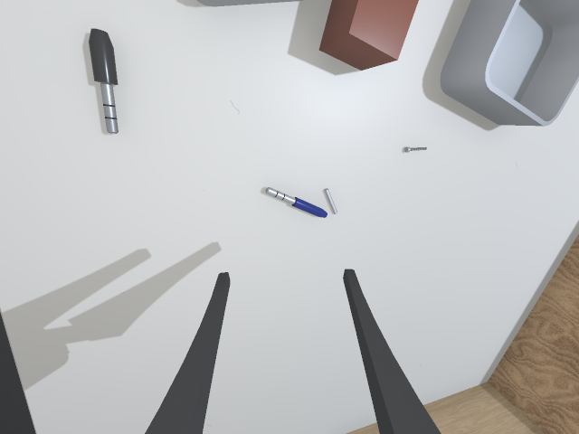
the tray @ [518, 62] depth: 10.2 inches
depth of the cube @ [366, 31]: 6.1 inches
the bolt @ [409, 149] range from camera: 9.8 inches
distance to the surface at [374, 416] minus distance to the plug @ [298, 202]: 9.4 inches
